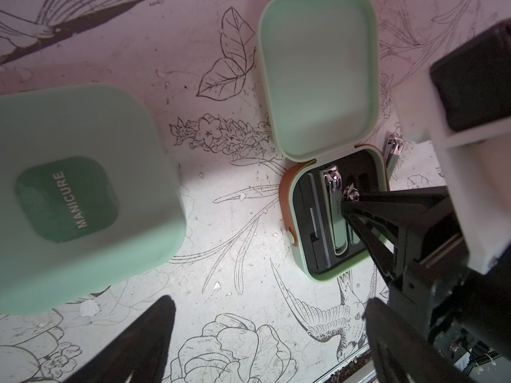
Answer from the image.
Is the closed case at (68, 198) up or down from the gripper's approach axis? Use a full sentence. In gripper coordinates, pointing straight at the closed case at (68, 198) requires the gripper to move up.
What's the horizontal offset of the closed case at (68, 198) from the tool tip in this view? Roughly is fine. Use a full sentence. Relative to the jaws, the side-to-side position of the closed case at (68, 198) is 111 millimeters left.
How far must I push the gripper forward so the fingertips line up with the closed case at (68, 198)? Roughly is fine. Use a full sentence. The gripper's remaining advance to be level with the closed case at (68, 198) is 40 millimeters.
